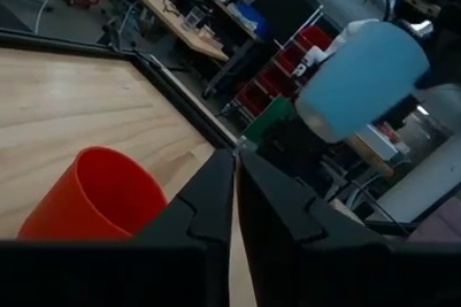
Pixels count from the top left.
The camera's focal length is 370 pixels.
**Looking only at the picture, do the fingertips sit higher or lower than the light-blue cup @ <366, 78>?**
lower

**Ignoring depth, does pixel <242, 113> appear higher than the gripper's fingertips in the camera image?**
yes

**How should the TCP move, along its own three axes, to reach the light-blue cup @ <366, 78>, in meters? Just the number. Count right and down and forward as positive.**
(0.133, 0.033, 0.217)

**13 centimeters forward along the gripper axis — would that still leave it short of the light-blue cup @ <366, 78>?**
yes

